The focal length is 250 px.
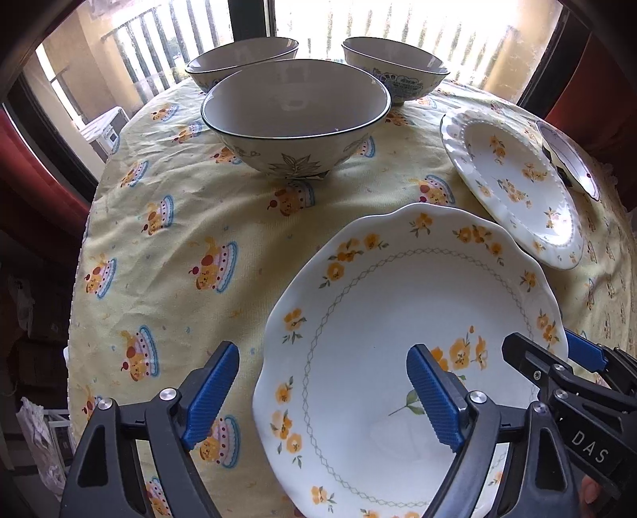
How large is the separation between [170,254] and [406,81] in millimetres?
266

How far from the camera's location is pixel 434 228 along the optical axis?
0.141 m

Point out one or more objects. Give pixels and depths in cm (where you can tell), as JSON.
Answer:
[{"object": "scalloped plate", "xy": [398, 318], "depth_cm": 14.5}, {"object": "small dish", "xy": [573, 159]}, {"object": "beaded plate", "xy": [513, 179], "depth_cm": 19.7}, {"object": "tablecloth", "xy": [179, 223], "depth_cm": 16.8}]

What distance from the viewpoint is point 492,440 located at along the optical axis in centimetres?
4.6

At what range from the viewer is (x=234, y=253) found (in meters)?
0.160

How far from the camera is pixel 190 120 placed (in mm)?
215

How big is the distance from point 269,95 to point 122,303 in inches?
7.94

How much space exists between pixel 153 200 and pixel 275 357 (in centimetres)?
18.2

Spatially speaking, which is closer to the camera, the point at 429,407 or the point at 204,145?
the point at 429,407

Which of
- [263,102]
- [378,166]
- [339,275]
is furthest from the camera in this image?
[378,166]

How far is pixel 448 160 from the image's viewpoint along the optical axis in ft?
0.653

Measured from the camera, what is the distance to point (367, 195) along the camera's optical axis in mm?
180

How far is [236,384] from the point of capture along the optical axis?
0.132 m

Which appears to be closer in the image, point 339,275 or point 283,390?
point 283,390

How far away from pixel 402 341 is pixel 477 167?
0.191 meters

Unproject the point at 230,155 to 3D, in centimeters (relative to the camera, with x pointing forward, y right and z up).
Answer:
(19.1, -8.2, 11.1)

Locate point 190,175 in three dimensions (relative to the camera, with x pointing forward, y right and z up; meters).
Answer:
(0.184, -0.117, 0.093)

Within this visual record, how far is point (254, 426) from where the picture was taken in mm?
122
